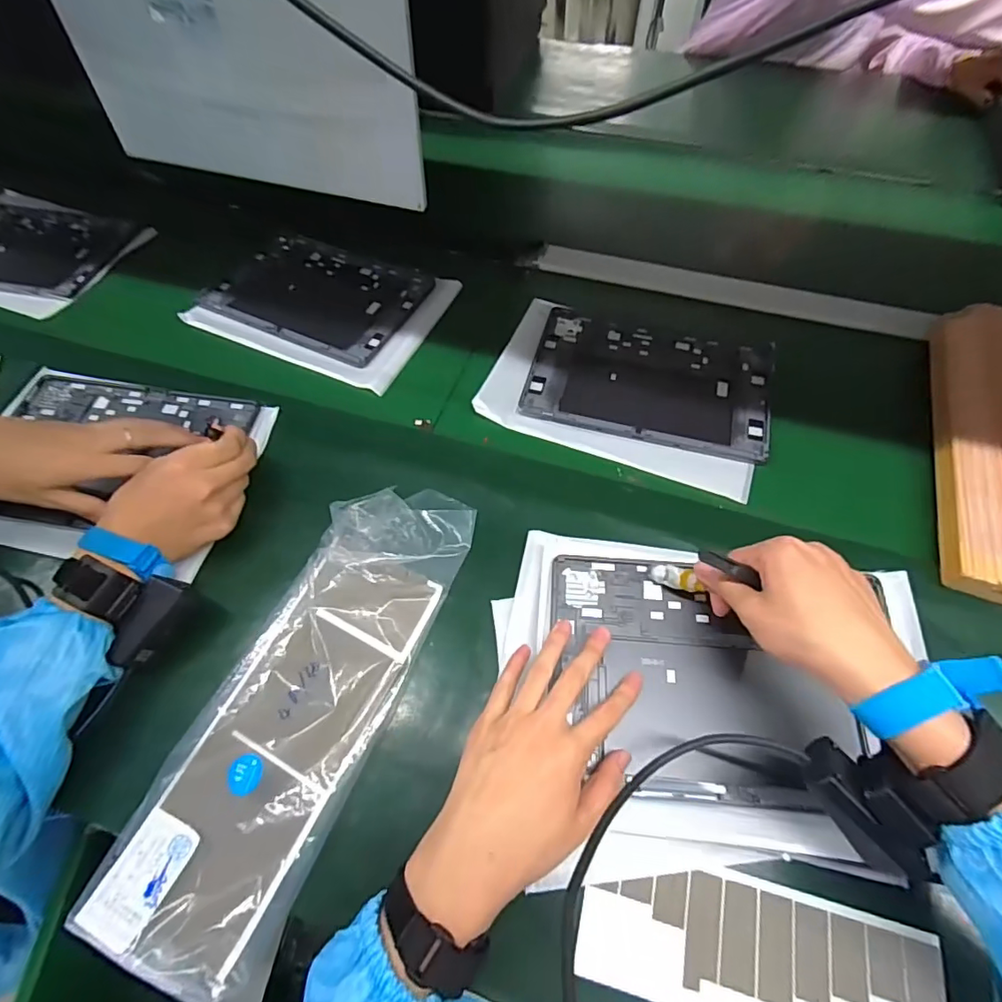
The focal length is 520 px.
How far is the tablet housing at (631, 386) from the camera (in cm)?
57.4
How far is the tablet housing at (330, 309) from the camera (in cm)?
64.9
